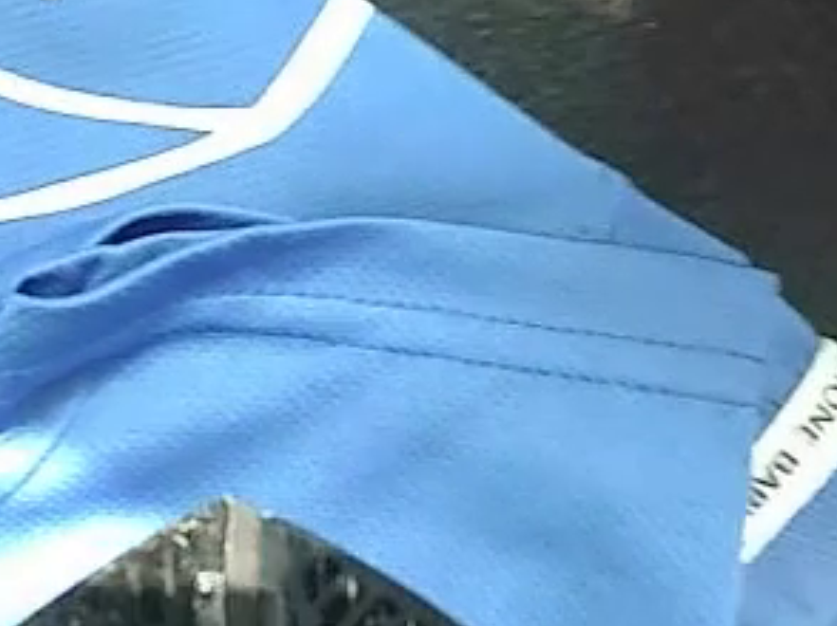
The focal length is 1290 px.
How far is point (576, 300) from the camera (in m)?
0.191
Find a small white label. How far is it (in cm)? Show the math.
Position in the image: (818, 448)
Endpoints: (764, 434), (831, 477)
Span in the image = sqrt((831 - 764)^2 + (477 - 434)^2) = 80 px
True span: about 1.2 cm
Depth = focal length * true span / span in the image = 1290 * 1.2 / 80 = 19.4 cm
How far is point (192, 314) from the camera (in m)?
0.191
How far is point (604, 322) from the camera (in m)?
0.190
